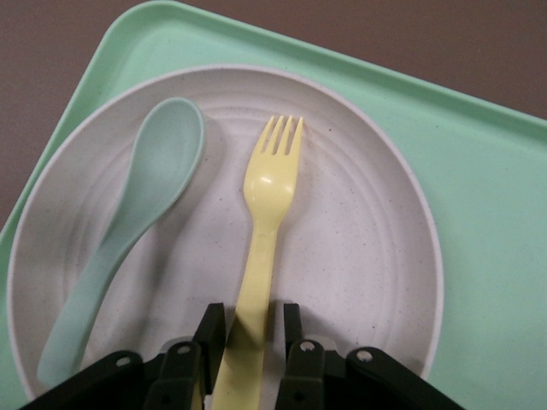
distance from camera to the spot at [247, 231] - 16.6 centimetres
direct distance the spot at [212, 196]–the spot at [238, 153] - 2.6 centimetres
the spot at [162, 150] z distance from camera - 16.6 centimetres
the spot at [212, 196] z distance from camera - 17.1 centimetres
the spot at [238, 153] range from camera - 17.3 centimetres
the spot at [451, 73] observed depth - 17.4 centimetres
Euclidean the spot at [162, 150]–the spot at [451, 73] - 15.6 centimetres
